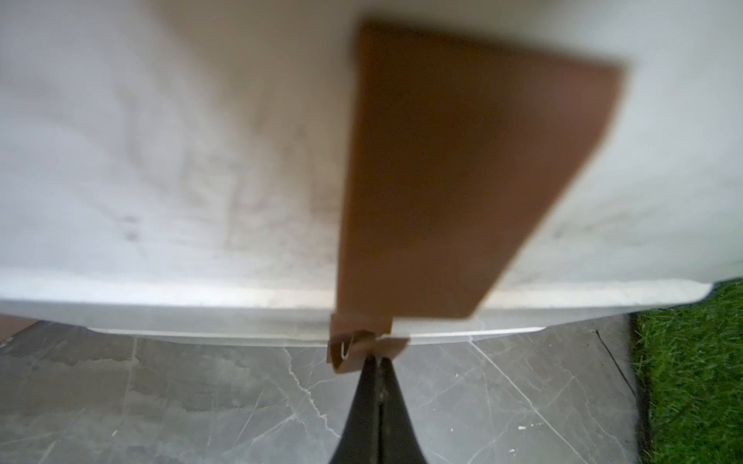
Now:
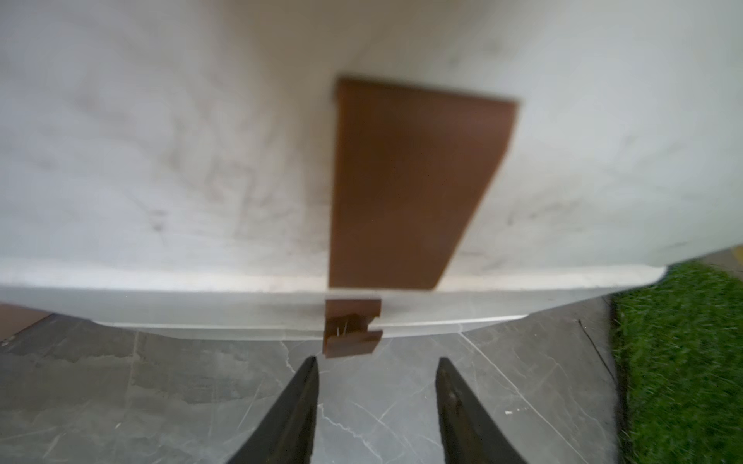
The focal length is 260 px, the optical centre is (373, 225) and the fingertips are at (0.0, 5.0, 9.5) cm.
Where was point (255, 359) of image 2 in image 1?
[256, 366]
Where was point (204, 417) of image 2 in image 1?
[203, 426]
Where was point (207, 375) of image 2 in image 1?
[207, 382]
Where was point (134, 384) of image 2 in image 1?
[132, 390]
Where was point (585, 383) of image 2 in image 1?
[604, 398]
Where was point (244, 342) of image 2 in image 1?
[245, 347]
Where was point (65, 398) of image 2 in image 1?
[61, 403]
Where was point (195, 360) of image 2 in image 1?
[195, 365]
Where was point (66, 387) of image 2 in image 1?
[63, 391]
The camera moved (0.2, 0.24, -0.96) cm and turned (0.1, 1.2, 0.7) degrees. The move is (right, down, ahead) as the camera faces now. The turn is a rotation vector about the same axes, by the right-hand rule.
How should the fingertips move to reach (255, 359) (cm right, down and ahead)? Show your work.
Match in image 1: (256, 366)
Lens distortion: small
Without the rotation = (256, 366) rotated by (-0.1, -1.2, -0.7) degrees = (251, 369)
Shift in y = 369 - 359 = 10 px
Pixels from centre = 369 - 225 = 144 px
Depth = (focal length · move down - pixels from centre · move ahead) / shift = (260 · 0.24 - 144 · (-0.96)) / 10 = (62.4 - (-138.24)) / 10 = 200.64 / 10 = 20.1 cm
Right of the camera ≈ -9.2 cm
Down from the camera ≈ 9.7 cm
Offset = (right, down, depth) - fingertips = (-9.2, 9.7, 20.1) - (0.0, 5.0, 9.5) = (-9.2, 4.7, 10.6) cm
Would the fingertips close on that exact spot? no
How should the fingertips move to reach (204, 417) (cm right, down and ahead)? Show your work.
Match in image 1: (203, 426)
Lens distortion: small
Without the rotation = (203, 426) rotated by (-0.1, -1.2, -0.7) degrees = (197, 432)
Shift in y = 432 - 417 = 15 px
Pixels from centre = 432 - 225 = 207 px
Depth = (focal length · move down - pixels from centre · move ahead) / shift = (260 · 0.24 - 207 · (-0.96)) / 15 = (62.4 - (-198.72)) / 15 = 261.12 / 15 = 17.4 cm
Right of the camera ≈ -11.4 cm
Down from the camera ≈ 12.1 cm
Offset = (right, down, depth) - fingertips = (-11.4, 12.1, 17.4) - (0.0, 5.0, 9.5) = (-11.4, 7.1, 7.9) cm
Would the fingertips close on that exact spot? no
